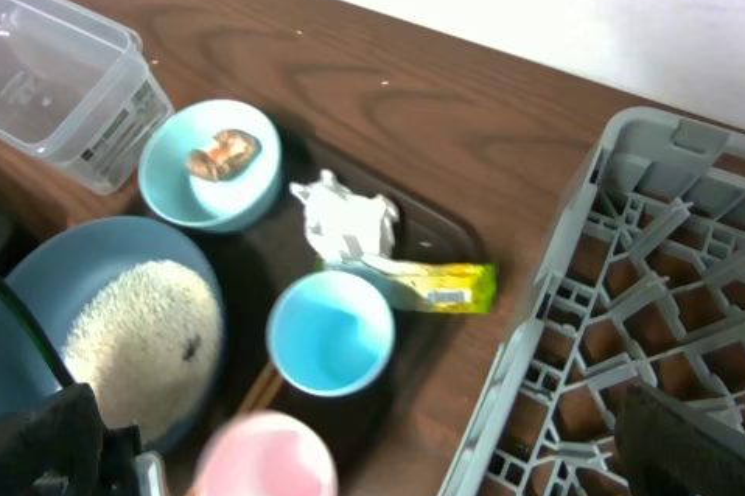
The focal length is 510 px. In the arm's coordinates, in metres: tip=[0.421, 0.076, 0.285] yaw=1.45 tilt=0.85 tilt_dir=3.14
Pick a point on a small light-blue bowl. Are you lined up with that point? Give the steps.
Small light-blue bowl: pixel (207, 206)
Spot straight below the gripper: (414, 455)
Error right in the picture ~ -0.179 m
Error up in the picture ~ 0.207 m
Picture right, in the arm's axes = (cos(yaw), sin(yaw)) = (cos(1.45), sin(1.45)) = (0.121, 0.993)
Picture up, in the arm's axes = (-sin(yaw), cos(yaw)) = (-0.993, 0.121)
Move = error right * picture right + error up * picture up = -0.179 * (0.121, 0.993) + 0.207 * (-0.993, 0.121) = (-0.227, -0.153) m
New position = tip + move = (0.421, 0.076) + (-0.227, -0.153) = (0.194, -0.077) m
Distance to move = sqrt((-0.227)**2 + (-0.153)**2) = 0.274 m
Lined up (within 0.02 m)? 0.274 >= 0.02, so no
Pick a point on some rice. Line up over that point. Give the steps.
Rice: pixel (142, 347)
Spot straight below the gripper: (414, 455)
Error right in the picture ~ -0.220 m
Error up in the picture ~ 0.081 m
Picture right, in the arm's axes = (cos(yaw), sin(yaw)) = (cos(1.45), sin(1.45)) = (0.121, 0.993)
Picture up, in the arm's axes = (-sin(yaw), cos(yaw)) = (-0.993, 0.121)
Move = error right * picture right + error up * picture up = -0.220 * (0.121, 0.993) + 0.081 * (-0.993, 0.121) = (-0.107, -0.209) m
New position = tip + move = (0.421, 0.076) + (-0.107, -0.209) = (0.314, -0.133) m
Distance to move = sqrt((-0.107)**2 + (-0.209)**2) = 0.235 m
Lined up already (within 0.02 m)? 0.235 >= 0.02, so no
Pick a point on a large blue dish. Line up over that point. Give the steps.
Large blue dish: pixel (80, 260)
Spot straight below the gripper: (414, 455)
Error right in the picture ~ -0.273 m
Error up in the picture ~ 0.148 m
Picture right, in the arm's axes = (cos(yaw), sin(yaw)) = (cos(1.45), sin(1.45)) = (0.121, 0.993)
Picture up, in the arm's axes = (-sin(yaw), cos(yaw)) = (-0.993, 0.121)
Move = error right * picture right + error up * picture up = -0.273 * (0.121, 0.993) + 0.148 * (-0.993, 0.121) = (-0.180, -0.253) m
New position = tip + move = (0.421, 0.076) + (-0.180, -0.253) = (0.241, -0.177) m
Distance to move = sqrt((-0.180)**2 + (-0.253)**2) = 0.310 m
Lined up already (within 0.02 m)? 0.310 >= 0.02, so no
